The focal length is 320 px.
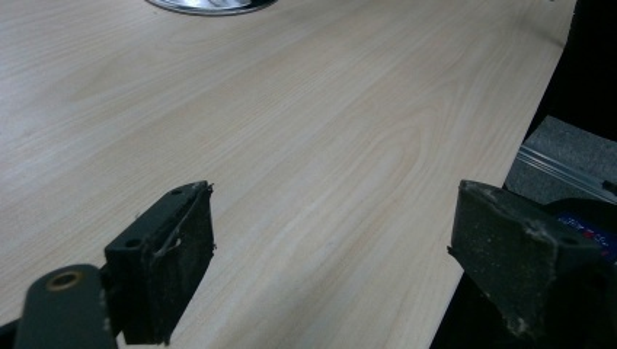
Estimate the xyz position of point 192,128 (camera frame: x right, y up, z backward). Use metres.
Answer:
(-0.070, 0.028, -0.192)

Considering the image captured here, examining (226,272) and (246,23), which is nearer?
(226,272)

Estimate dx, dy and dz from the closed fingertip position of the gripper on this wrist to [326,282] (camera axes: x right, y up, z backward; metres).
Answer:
(-0.002, -0.040, -0.025)

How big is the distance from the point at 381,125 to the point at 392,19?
160 millimetres

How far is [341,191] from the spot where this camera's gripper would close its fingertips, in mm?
58

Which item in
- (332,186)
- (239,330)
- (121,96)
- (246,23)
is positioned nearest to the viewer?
(239,330)

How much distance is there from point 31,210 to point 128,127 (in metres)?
0.07

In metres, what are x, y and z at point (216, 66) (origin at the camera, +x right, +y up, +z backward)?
(-0.069, 0.081, -0.235)

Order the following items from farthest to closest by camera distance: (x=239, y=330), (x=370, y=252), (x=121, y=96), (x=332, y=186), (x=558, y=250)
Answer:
(x=121, y=96) > (x=332, y=186) > (x=370, y=252) > (x=239, y=330) > (x=558, y=250)

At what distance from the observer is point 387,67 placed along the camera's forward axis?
253 mm

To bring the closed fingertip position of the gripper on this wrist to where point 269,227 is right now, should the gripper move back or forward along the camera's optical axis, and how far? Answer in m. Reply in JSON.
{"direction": "forward", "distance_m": 0.040}

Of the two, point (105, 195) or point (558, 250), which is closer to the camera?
point (558, 250)

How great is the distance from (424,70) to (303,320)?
214mm

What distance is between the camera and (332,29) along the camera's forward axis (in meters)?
0.28

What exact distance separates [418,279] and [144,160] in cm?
15.4

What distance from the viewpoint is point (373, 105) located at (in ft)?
0.72

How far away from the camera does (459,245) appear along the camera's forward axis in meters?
0.09

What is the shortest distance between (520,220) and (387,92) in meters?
0.18

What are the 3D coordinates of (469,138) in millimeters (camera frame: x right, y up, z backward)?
(105, 24, -206)

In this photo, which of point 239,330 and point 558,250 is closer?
point 558,250

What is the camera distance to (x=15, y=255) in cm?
13.5

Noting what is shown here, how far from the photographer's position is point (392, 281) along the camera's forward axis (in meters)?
0.14

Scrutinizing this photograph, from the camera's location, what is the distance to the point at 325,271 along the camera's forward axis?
0.14 metres

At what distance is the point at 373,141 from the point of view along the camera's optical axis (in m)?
0.20

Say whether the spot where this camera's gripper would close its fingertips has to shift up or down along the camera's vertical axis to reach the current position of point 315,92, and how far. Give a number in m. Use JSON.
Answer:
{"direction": "up", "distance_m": 0.066}

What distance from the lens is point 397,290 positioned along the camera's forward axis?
139 millimetres

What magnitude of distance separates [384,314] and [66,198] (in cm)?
16.0
